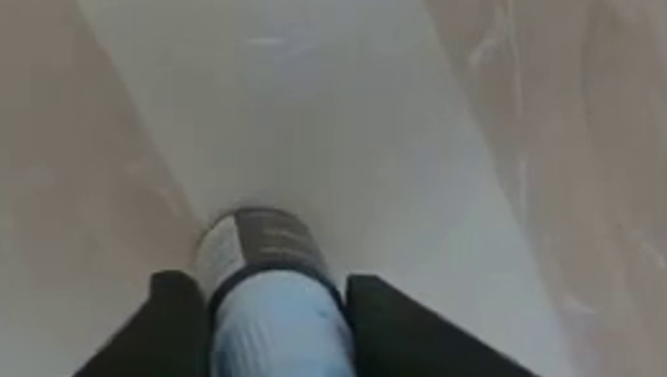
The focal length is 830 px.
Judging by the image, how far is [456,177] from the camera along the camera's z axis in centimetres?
13.3

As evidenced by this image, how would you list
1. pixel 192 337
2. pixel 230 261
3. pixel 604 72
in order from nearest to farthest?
pixel 192 337 < pixel 230 261 < pixel 604 72

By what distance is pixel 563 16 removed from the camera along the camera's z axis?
12.9 centimetres

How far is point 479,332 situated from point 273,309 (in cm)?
5.6

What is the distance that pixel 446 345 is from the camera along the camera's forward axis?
0.086 m

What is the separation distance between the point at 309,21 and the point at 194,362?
0.189 ft

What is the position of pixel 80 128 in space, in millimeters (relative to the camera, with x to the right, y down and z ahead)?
(-37, -9, 116)

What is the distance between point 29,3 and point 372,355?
0.216 feet

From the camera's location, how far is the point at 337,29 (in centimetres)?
12.1

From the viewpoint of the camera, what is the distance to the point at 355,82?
0.408ft

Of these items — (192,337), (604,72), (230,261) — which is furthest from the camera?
(604,72)

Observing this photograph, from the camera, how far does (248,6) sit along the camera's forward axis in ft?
0.384

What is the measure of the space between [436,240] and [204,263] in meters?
0.038

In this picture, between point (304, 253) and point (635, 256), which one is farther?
point (635, 256)

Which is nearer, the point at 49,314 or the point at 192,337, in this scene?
the point at 192,337

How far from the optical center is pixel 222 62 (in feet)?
0.389

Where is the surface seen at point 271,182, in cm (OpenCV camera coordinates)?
(-1.0, -0.1, 12.6)

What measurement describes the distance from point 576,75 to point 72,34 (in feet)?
0.249

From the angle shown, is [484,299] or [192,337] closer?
[192,337]

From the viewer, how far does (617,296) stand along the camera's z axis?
146 mm

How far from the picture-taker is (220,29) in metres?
0.117

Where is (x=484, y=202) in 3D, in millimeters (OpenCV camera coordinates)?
(23, 2, 135)

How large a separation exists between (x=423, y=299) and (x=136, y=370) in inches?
2.75
